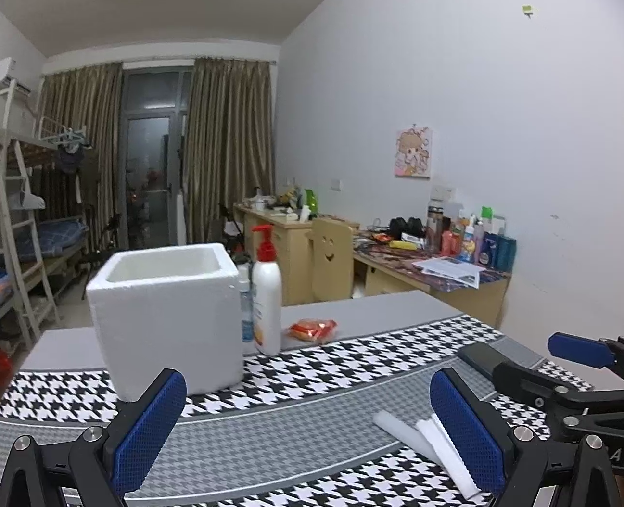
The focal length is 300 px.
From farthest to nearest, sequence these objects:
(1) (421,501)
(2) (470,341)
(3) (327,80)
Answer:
(3) (327,80), (2) (470,341), (1) (421,501)

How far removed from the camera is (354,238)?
145.8cm

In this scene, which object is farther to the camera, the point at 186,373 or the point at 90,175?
the point at 90,175

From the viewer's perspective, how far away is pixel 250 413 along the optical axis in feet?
1.023

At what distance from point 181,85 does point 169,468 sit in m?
4.272

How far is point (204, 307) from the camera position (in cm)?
30.7

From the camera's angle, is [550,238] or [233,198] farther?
[233,198]

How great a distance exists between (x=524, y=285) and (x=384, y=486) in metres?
1.185

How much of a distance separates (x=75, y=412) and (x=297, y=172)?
316.5 cm

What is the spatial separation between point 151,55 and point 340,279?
12.703 ft

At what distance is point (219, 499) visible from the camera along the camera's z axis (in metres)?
0.188

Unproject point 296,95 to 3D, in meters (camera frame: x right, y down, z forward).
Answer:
(-0.171, -1.868, 3.125)

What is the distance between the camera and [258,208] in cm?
285.3

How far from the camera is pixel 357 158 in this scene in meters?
2.160

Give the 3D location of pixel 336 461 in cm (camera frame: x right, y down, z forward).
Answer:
(2.6, 21.0, 24.7)

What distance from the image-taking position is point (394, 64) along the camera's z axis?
1649 millimetres

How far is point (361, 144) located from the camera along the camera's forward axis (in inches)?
82.74

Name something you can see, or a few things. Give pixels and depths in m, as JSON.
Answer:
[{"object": "white foam box", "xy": [165, 314], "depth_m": 0.290}]
